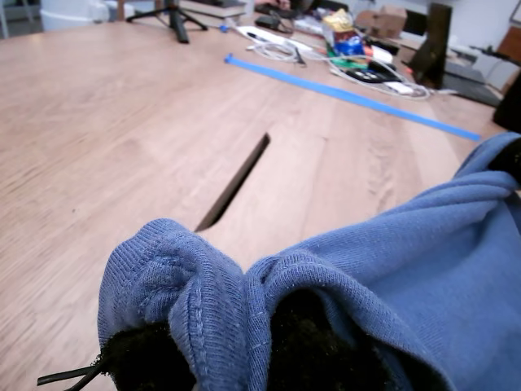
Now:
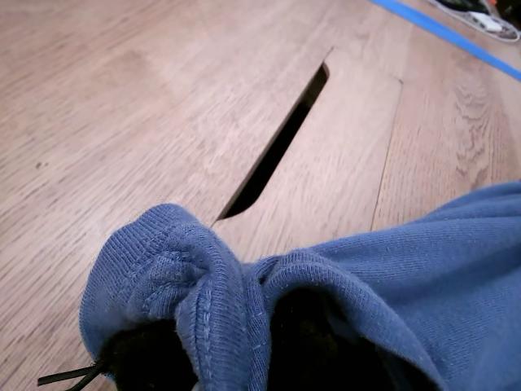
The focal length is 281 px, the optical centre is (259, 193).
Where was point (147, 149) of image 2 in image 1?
[143, 196]
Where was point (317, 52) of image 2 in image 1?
[261, 126]
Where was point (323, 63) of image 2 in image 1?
[266, 132]
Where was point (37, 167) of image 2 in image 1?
[73, 211]
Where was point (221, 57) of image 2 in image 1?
[191, 136]
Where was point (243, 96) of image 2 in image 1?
[208, 159]
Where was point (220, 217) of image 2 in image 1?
[194, 231]
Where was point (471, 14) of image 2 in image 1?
[386, 84]
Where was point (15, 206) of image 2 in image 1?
[61, 234]
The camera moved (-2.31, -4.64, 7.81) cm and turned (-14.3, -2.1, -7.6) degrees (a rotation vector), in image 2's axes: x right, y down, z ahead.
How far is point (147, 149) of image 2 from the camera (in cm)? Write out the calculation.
In image 1: (143, 196)
Lens distortion: small
Corrected for the turn = (143, 196) rotated by (14.3, 2.1, 7.6) degrees = (156, 110)
Parallax in y = 110 − 149 = -39 px
Pixels from centre = 110 − 193 = -83 px
Depth = (focal length × move down − pixels from centre × move ahead) ÷ parallax = (281 × (-4.64) − (-83) × 7.81) ÷ (-39) = (-1303.84 − (-648.23)) ÷ (-39) = -655.61 ÷ (-39) = 16.8 cm
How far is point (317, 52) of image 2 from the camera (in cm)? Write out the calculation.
In image 1: (261, 126)
Lens distortion: small
Corrected for the turn = (261, 126) rotated by (14.3, 2.1, 7.6) degrees = (287, 47)
Parallax in x = 287 − 317 = -30 px
Pixels from centre = 287 − 259 = 28 px
Depth = (focal length × move right − pixels from centre × move ahead) ÷ parallax = (281 × (-2.31) − 28 × 7.81) ÷ (-30) = (-649.11 − 218.68) ÷ (-30) = -867.79 ÷ (-30) = 28.9 cm
